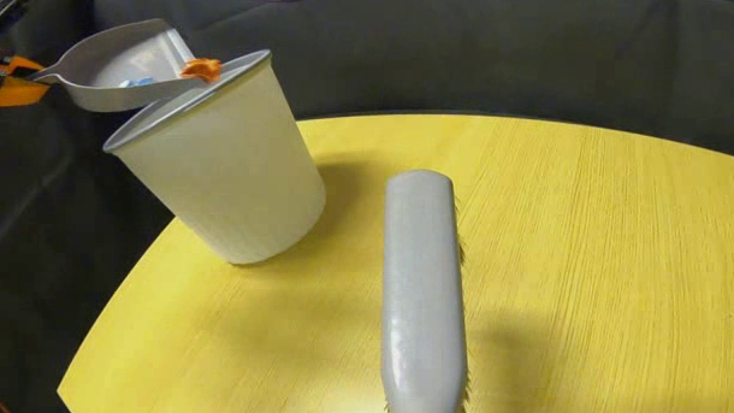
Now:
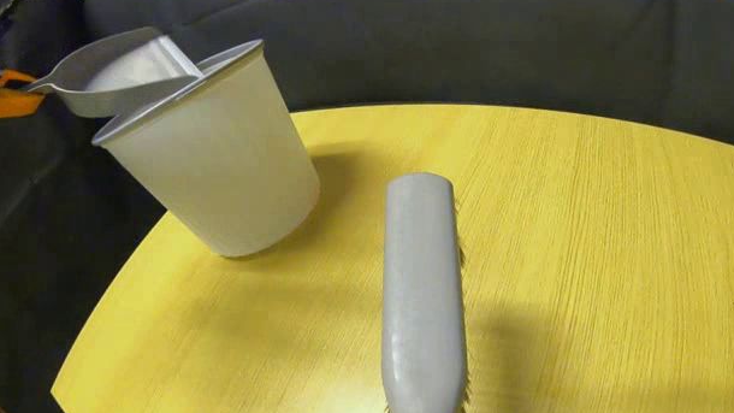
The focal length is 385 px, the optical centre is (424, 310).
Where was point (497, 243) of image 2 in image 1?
[497, 253]
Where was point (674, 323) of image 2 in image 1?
[670, 333]
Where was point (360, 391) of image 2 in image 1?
[362, 397]
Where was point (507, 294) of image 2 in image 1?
[507, 304]
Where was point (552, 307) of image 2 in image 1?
[551, 317]
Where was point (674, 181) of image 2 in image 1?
[674, 192]
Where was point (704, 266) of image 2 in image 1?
[702, 277]
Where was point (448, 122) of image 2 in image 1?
[453, 133]
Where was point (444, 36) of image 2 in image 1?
[450, 47]
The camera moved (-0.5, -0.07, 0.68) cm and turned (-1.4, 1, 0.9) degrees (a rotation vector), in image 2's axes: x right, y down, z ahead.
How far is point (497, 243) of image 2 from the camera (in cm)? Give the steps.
Same point in image 1: (497, 253)
Lens distortion: too large to triangulate
Depth ≈ 28.9 cm
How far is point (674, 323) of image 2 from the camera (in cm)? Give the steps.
Same point in image 1: (670, 333)
Lens distortion: too large to triangulate
Depth ≈ 22.7 cm
